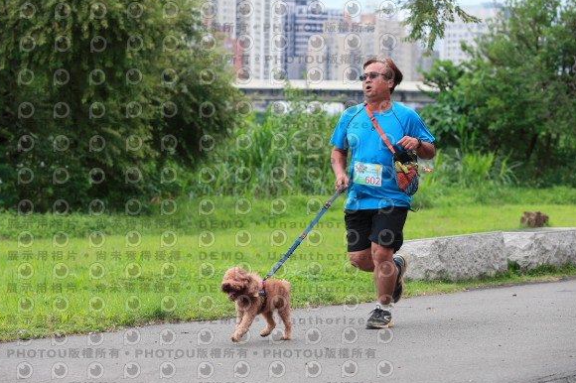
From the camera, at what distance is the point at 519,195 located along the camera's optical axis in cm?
2524

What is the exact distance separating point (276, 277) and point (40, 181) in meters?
9.77

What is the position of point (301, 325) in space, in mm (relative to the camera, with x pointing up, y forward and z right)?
(-1171, 7220, 117)

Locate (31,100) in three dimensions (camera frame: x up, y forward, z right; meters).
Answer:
(1.93, 17.57, -5.45)

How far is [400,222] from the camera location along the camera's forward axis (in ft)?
22.3

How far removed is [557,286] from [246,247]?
17.1 feet

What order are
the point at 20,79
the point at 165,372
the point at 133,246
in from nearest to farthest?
the point at 165,372 < the point at 133,246 < the point at 20,79

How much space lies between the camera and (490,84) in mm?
27811

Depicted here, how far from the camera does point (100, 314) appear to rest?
7.26 meters

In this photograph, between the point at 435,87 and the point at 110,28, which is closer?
the point at 110,28

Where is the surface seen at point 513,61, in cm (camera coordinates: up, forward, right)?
(432, 2742, 748)

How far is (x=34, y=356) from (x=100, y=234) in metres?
9.75

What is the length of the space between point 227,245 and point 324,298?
5.44 m

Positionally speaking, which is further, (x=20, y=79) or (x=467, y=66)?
(x=467, y=66)

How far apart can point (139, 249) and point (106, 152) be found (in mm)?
4783

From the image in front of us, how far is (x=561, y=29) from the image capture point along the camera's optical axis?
26599mm

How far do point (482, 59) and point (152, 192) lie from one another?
1449 centimetres

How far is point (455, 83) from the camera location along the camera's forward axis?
3079 cm

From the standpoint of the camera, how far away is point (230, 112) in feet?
65.5

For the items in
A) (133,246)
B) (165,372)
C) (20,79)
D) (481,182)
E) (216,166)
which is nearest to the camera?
(165,372)

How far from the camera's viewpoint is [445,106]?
96.7 feet

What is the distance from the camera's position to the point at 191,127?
65.9ft

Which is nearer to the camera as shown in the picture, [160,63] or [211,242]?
[211,242]
